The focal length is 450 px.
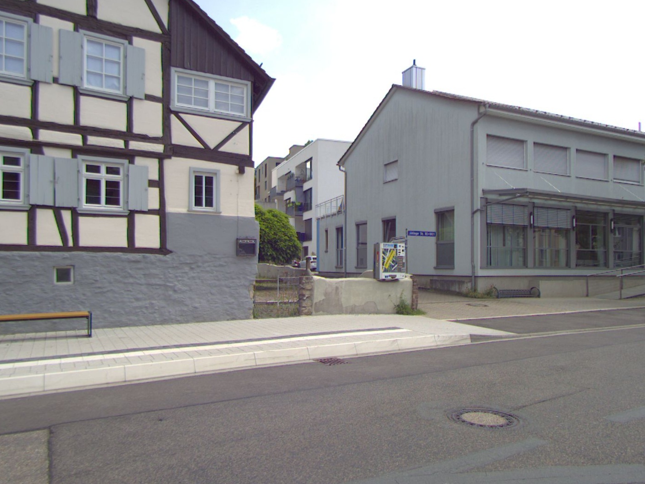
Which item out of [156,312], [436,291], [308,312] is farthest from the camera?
[436,291]

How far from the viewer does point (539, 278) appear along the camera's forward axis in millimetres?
21054

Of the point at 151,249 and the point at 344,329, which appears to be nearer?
the point at 344,329

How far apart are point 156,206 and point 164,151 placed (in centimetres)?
124

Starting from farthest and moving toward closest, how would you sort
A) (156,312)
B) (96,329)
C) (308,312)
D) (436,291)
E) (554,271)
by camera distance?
(554,271)
(436,291)
(308,312)
(156,312)
(96,329)

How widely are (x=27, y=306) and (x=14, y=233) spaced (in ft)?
4.77

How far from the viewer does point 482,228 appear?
20228 mm

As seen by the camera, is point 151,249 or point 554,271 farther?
point 554,271

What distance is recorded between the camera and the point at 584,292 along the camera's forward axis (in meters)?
21.5

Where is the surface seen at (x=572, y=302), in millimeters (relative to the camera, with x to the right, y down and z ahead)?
(9162, 2147, 17035)

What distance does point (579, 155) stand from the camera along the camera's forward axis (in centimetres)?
2366

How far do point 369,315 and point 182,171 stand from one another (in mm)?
5788

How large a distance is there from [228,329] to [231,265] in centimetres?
225

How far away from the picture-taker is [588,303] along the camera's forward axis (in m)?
16.8

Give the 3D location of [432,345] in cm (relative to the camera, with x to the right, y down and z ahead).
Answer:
(214, 194, 895)

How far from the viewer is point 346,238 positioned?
2986 centimetres

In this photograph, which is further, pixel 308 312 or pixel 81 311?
pixel 308 312

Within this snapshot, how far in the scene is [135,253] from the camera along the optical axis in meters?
10.1

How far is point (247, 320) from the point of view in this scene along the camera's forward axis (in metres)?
10.8

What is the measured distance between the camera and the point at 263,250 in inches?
830

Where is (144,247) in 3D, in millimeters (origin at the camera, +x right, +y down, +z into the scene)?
(-4052, 126, 10164)

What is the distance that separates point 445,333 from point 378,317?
2129 mm

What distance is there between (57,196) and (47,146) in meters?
1.01
